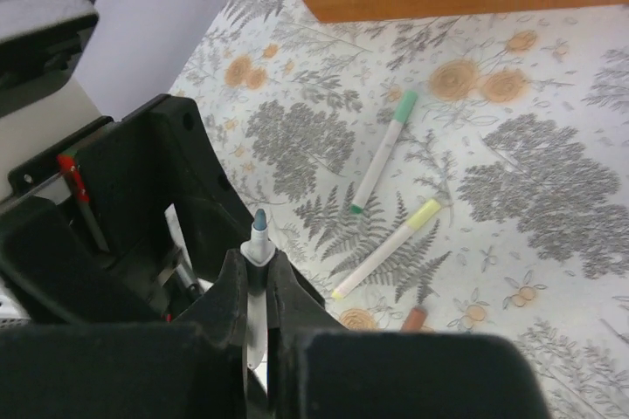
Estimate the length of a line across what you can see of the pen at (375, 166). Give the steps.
Physical size ~ 12.2 cm
Opposite edges: (354, 212), (412, 92)
Size in pixels = sqrt((412 - 354)**2 + (212 - 92)**2) = 133 px
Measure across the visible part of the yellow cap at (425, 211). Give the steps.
Physical size ~ 2.9 cm
Opposite edges: (411, 227), (436, 201)
Size in pixels = sqrt((436 - 411)**2 + (227 - 201)**2) = 36 px
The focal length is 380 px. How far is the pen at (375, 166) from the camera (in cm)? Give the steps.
Distance from the camera = focal length * physical size / size in pixels = 380 * 12.2 / 133 = 34.9 cm
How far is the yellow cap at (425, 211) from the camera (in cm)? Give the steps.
Distance from the camera = focal length * physical size / size in pixels = 380 * 2.9 / 36 = 30.6 cm
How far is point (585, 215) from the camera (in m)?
0.256
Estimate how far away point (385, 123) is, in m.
0.361
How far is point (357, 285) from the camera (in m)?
0.344
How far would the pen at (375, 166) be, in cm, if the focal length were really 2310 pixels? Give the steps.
Distance from the camera = focal length * physical size / size in pixels = 2310 * 12.2 / 133 = 211.9 cm
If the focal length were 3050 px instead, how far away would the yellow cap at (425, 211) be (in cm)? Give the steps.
Distance from the camera = focal length * physical size / size in pixels = 3050 * 2.9 / 36 = 245.7 cm
